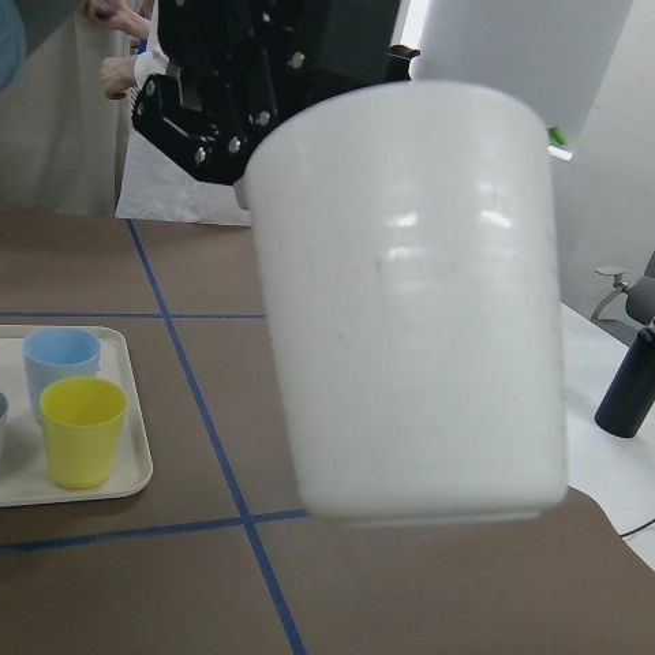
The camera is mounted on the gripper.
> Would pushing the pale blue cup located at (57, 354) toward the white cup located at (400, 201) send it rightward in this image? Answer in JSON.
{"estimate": "yes"}
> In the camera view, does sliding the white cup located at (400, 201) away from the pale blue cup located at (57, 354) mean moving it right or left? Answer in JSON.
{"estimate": "right"}
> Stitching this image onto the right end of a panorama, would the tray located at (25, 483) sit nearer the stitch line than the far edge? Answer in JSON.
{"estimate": "yes"}
